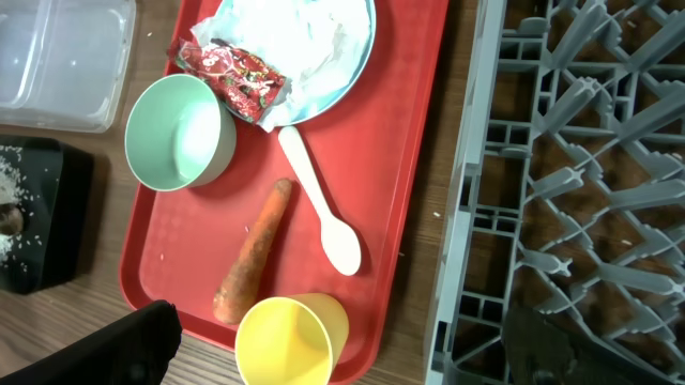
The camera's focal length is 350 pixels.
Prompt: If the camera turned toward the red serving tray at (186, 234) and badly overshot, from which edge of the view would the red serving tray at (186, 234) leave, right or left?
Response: right

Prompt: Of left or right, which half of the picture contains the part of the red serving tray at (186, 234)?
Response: left

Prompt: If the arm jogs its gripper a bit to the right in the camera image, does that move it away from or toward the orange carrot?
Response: away from

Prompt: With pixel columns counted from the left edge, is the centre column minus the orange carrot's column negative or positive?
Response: positive

